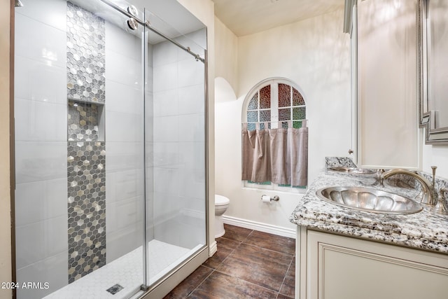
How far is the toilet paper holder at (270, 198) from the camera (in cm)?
271.9
